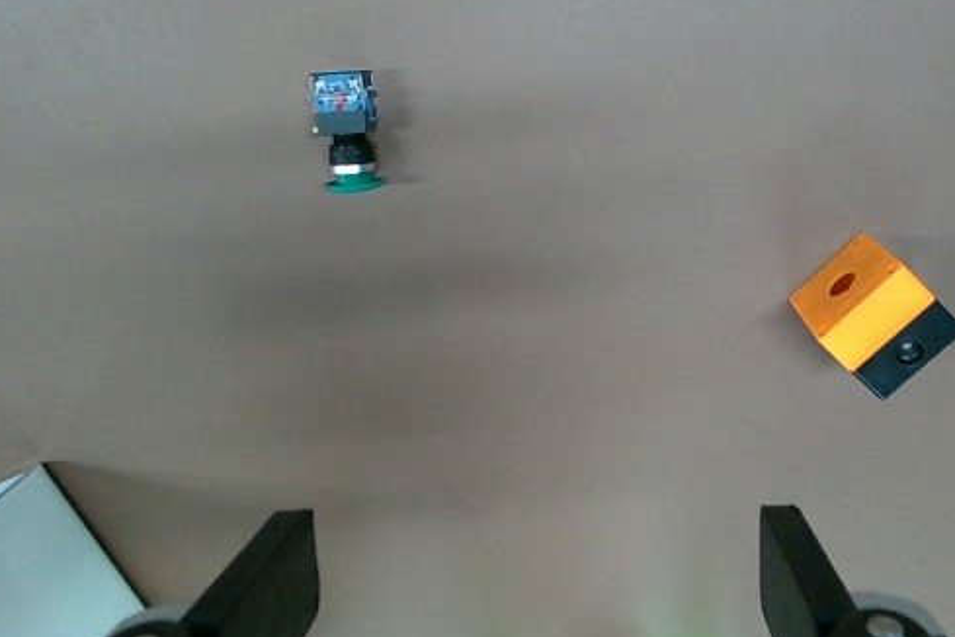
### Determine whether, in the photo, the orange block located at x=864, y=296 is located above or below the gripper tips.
Above.

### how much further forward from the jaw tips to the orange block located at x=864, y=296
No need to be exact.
31cm.

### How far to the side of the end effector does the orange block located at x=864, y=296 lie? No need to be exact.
Right: 19cm.

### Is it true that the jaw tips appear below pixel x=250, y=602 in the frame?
No.

